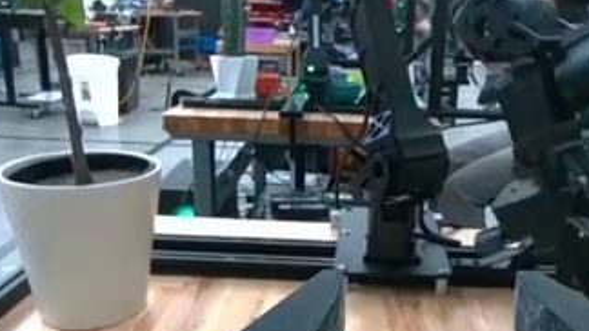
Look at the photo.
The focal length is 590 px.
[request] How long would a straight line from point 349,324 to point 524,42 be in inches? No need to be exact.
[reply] 12in
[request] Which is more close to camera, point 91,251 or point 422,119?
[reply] point 91,251
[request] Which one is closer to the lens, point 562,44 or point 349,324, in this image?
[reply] point 562,44
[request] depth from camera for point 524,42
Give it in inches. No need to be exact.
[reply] 18in
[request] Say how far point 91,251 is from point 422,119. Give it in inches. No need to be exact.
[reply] 14in
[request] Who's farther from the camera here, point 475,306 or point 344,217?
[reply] point 344,217
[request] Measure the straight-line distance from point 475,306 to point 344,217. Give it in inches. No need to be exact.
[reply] 9in
